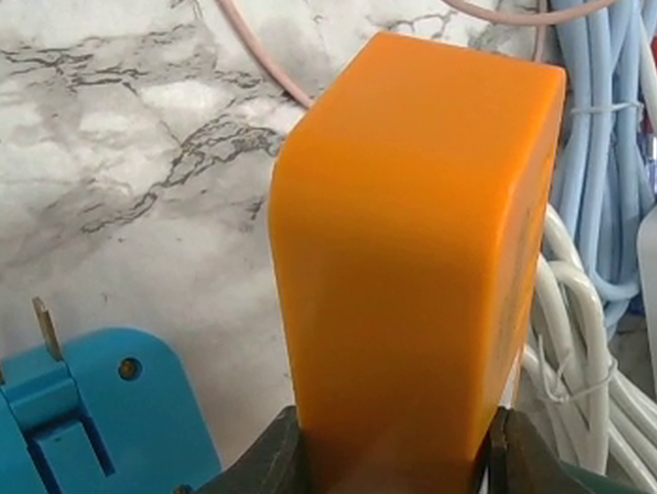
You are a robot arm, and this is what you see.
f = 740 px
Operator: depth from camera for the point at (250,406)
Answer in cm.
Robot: 22.0 centimeters
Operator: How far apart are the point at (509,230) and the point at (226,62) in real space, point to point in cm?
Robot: 14.2 centimeters
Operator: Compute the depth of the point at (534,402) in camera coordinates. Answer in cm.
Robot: 26.4 centimeters
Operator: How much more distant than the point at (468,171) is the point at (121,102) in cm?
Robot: 11.0 centimeters
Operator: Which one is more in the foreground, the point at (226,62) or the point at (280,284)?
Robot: the point at (280,284)
